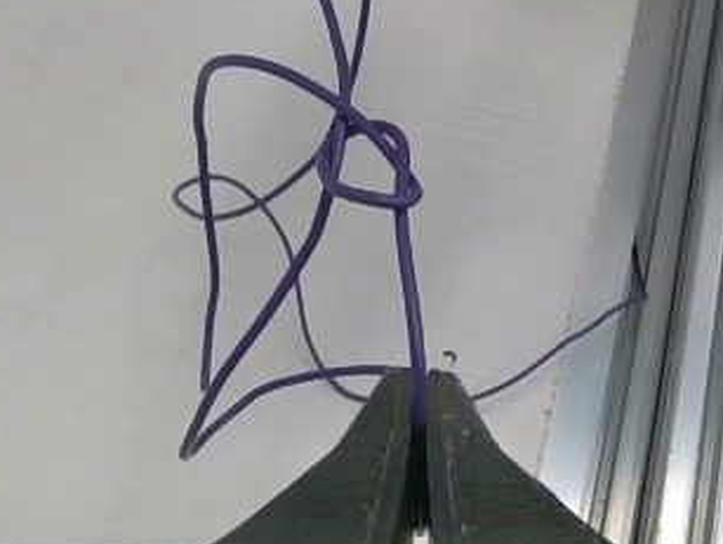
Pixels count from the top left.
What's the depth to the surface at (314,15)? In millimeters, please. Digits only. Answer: 397
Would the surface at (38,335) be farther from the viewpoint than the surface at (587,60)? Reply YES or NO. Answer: NO
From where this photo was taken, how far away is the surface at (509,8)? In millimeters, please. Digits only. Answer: 398
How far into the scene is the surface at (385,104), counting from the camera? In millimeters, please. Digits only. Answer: 372
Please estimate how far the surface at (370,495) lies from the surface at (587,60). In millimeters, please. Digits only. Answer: 326
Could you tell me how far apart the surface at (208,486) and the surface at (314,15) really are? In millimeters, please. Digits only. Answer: 206
